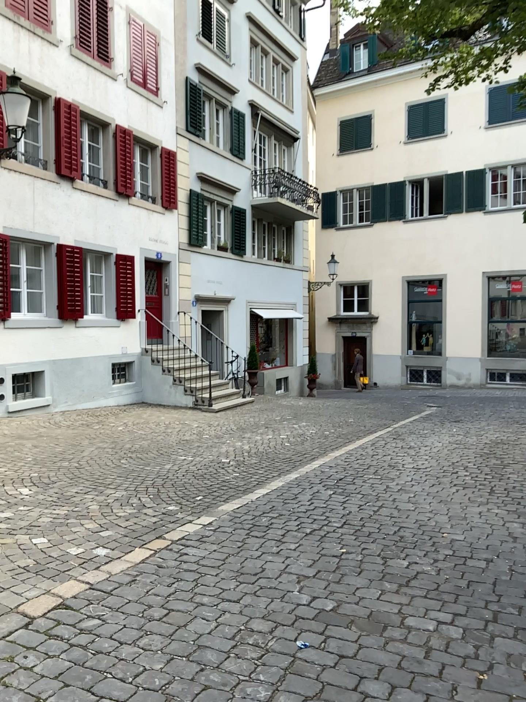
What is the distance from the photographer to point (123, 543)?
12.9ft

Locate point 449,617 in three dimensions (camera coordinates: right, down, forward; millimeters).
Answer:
(930, 1344, 2928)

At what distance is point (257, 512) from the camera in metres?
4.66

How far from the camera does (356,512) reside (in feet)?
15.3

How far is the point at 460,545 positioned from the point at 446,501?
102 centimetres

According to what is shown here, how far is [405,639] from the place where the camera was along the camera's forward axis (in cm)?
272

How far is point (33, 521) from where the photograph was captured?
4.28 m

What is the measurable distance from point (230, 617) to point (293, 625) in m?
0.32

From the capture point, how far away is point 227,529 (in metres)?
4.26

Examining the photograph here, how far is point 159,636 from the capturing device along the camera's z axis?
108 inches

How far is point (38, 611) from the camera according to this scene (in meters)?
2.95

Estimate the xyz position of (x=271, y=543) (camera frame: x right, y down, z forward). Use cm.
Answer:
(5, 132, 398)

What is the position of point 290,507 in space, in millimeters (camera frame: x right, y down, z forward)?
(217, 1303, 4805)

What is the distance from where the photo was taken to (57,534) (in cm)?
403
